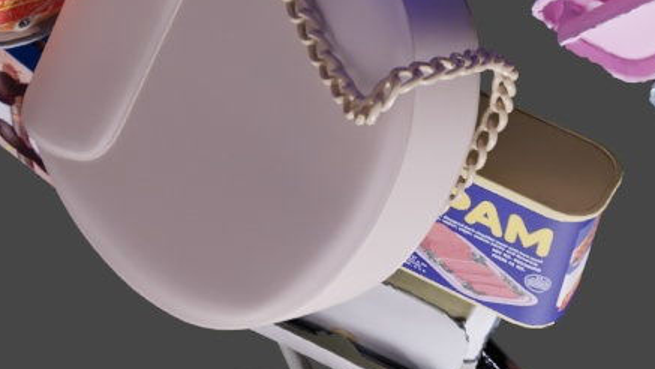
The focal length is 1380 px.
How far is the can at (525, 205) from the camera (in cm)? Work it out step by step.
Endpoints: (564, 128), (477, 304)
Actual size ≈ 10.0 cm
Size in pixels = √((564 − 477)² + (304 − 128)²) = 196 px
Depth = focal length × actual size ÷ size in pixels = 1380 × 10.0 ÷ 196 = 70.4 cm
